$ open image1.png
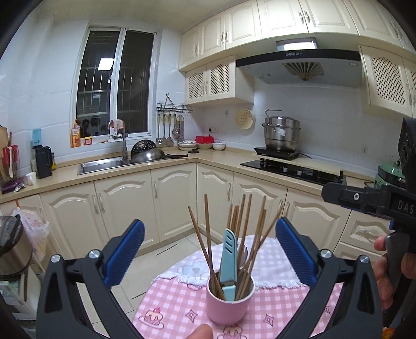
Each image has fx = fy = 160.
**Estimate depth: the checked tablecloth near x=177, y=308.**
24.6 centimetres

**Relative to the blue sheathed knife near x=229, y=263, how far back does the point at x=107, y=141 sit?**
107.7 centimetres

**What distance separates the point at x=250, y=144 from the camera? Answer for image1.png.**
162.0 centimetres

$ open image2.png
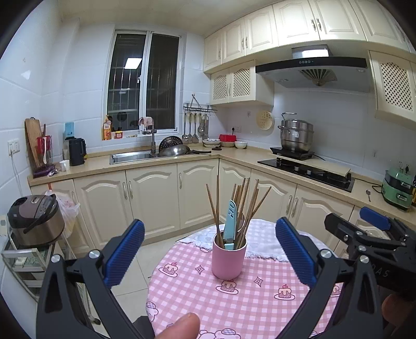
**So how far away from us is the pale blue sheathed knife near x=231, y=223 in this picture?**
37.6 centimetres

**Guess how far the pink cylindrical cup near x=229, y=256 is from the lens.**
31.9 centimetres

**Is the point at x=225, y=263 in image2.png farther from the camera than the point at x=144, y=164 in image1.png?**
No

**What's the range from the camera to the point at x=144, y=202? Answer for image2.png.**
121.9 centimetres

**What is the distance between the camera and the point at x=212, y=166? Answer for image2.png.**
151.5 centimetres

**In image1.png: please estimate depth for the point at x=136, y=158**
122.1 centimetres

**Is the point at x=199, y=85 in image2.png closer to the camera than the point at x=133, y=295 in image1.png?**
No

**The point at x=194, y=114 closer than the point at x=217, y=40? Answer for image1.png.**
No

